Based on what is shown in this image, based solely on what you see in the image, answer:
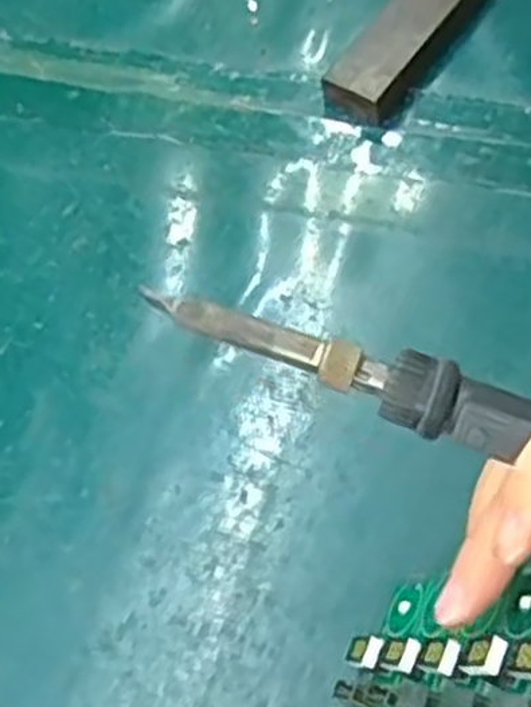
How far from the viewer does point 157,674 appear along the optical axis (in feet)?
1.04

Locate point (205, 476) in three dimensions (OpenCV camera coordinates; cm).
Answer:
(-2.1, 4.4, 35.1)

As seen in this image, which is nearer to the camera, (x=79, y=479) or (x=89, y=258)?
(x=79, y=479)

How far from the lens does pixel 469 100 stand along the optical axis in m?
0.41

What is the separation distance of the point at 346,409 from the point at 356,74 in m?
0.16

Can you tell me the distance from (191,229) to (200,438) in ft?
0.31

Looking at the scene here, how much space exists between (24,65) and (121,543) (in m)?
0.25

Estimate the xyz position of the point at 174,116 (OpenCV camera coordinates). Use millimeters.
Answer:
(-41, -108, 433)

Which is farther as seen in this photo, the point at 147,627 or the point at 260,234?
the point at 260,234

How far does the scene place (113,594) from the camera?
0.33 meters

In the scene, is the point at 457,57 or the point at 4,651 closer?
the point at 4,651

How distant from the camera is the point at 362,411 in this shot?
347 millimetres

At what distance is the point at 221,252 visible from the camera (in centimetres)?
39.4

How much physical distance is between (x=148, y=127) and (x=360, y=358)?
0.24 metres

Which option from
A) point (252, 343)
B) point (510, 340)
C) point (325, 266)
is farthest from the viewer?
point (325, 266)

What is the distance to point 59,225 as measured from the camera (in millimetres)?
411

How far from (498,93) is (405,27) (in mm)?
52

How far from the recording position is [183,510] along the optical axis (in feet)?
1.13

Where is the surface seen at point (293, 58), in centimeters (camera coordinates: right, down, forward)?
(1.3, -13.8, 44.0)

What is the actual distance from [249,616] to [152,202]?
0.18m

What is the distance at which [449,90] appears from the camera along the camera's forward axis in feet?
1.36

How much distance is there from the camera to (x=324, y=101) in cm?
42.0

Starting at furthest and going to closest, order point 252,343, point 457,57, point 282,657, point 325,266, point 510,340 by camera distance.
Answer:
point 457,57 > point 325,266 > point 510,340 > point 282,657 > point 252,343
